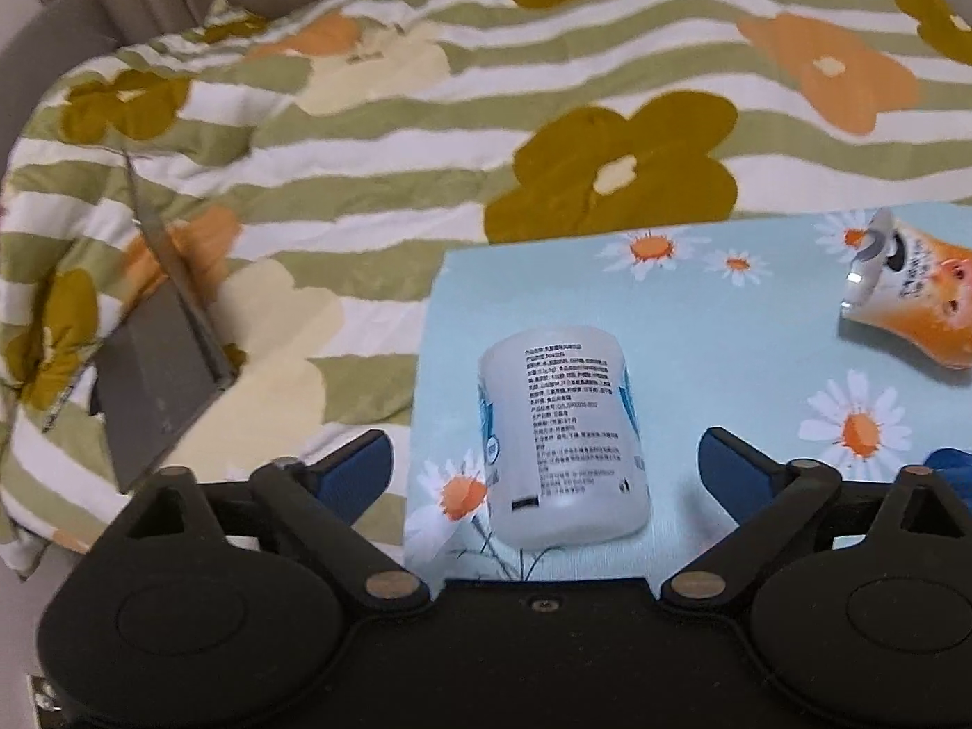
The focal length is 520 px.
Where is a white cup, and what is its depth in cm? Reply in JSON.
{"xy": [560, 433], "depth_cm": 17.1}
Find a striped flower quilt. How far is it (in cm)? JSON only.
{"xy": [486, 113], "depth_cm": 63.7}
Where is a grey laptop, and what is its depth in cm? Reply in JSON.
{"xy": [160, 384], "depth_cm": 48.1}
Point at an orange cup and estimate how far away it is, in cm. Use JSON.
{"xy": [932, 301], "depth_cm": 18.4}
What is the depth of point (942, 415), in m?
0.202
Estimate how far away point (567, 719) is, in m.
0.040
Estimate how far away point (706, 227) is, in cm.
29.8
